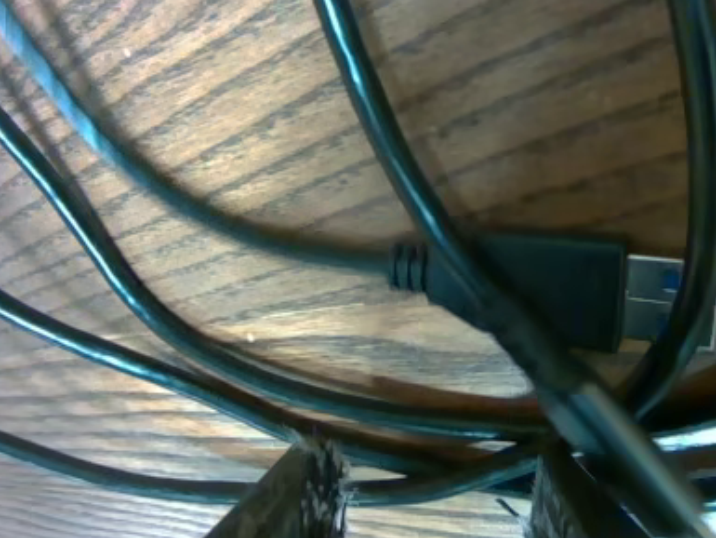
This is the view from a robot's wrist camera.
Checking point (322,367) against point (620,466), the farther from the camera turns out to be point (322,367).
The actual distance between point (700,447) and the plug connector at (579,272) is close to 36 millimeters.
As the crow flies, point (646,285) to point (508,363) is 29 millimeters.
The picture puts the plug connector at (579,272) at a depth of 84 millimeters.
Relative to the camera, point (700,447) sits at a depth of 90 millimeters.
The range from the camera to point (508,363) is 102 millimeters.
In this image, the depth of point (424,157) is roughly 94 millimeters.
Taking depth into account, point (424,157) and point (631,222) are 33 millimeters apart.
